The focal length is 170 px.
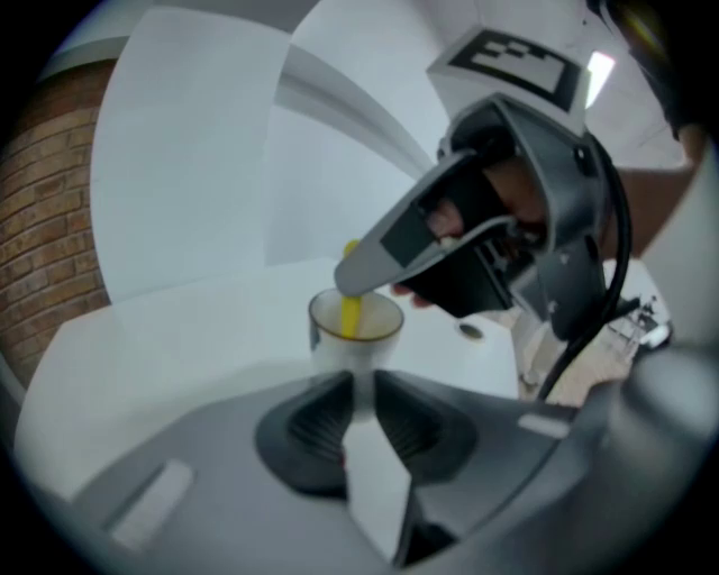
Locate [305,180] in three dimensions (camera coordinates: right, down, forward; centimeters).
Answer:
(-20.9, -41.1, 56.8)

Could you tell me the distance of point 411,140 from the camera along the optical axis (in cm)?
77.4

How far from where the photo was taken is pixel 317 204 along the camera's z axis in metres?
0.655

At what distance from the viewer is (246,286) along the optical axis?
1.042 feet

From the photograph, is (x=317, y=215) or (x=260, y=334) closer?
(x=260, y=334)

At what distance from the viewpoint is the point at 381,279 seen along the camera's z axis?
100 millimetres

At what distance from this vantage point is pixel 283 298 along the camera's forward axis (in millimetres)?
305

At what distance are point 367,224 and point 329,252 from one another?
0.307 m

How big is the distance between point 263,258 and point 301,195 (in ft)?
1.067

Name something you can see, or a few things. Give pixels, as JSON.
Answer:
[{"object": "cup", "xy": [380, 334]}]

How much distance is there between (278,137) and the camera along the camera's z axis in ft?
1.390

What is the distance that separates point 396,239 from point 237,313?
273 mm

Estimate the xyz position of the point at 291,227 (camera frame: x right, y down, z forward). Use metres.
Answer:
(-0.264, -0.233, 0.609)

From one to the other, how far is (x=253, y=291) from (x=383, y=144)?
100.7 cm

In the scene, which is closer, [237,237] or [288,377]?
[288,377]

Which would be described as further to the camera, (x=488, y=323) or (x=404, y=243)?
(x=488, y=323)

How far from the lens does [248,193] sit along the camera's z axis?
0.330 metres

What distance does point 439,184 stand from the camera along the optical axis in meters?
0.068
